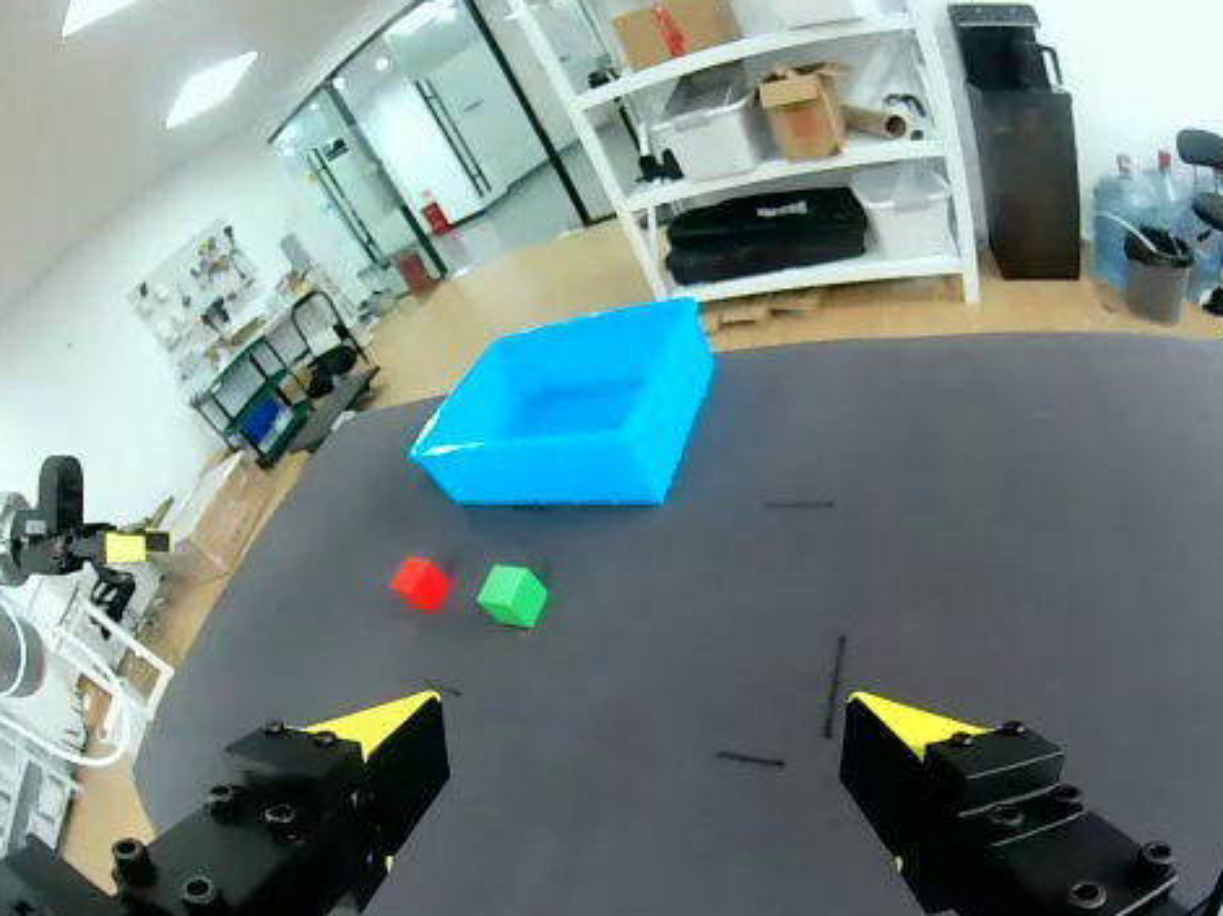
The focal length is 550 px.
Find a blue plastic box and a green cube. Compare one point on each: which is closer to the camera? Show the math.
Blue plastic box: at (573, 412), depth ≈ 51.3 cm
Green cube: at (511, 594), depth ≈ 35.0 cm
Comparison: 35.0 < 51.3
Closer to the camera: green cube
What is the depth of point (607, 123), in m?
2.74
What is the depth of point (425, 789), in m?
0.10
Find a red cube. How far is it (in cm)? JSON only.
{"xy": [422, 584], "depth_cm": 40.0}
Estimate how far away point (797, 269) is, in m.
1.72
